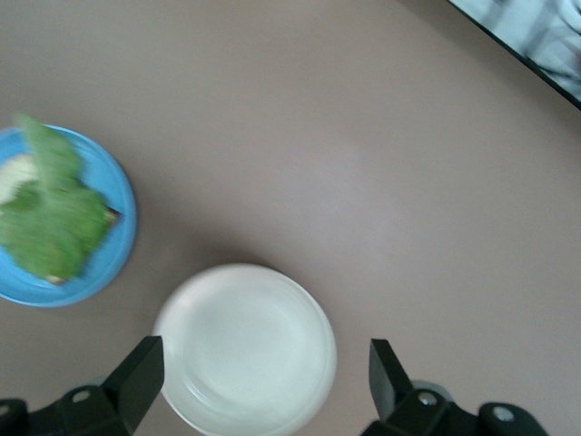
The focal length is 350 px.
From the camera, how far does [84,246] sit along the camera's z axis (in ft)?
1.254

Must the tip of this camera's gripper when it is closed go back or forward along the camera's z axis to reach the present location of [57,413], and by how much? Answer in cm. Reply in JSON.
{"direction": "back", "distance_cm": 6.5}

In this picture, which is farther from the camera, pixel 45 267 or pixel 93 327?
pixel 93 327

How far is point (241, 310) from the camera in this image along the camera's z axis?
403 mm

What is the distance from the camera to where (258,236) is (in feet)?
1.345

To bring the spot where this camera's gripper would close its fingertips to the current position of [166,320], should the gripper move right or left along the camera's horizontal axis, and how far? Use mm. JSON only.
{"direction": "left", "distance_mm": 129}

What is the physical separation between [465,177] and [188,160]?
32.6cm

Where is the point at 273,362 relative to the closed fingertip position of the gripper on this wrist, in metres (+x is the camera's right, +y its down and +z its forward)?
(-0.011, 0.107, 0.243)

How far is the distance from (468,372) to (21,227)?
534 mm

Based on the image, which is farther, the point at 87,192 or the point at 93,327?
the point at 93,327

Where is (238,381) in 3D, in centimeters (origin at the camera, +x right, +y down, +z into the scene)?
(-6.3, 18.9, 40.7)

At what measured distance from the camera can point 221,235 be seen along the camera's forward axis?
409 mm

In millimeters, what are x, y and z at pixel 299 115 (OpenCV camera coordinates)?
(8, -121, 409)

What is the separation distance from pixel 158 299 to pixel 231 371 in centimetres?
12.0

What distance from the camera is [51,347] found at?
0.408 metres

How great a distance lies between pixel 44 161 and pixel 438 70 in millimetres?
448

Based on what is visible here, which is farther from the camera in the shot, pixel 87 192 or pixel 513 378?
pixel 513 378

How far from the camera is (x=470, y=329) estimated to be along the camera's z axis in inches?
16.37

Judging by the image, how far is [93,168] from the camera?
15.61 inches

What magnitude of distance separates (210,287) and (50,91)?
29.4 cm

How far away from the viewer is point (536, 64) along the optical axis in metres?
0.411

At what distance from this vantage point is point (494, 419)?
9.3cm

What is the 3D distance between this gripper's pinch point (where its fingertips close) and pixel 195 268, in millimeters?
266

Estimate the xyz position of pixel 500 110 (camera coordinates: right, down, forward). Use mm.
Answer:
(247, -130, 413)

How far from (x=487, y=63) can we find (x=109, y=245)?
489 millimetres
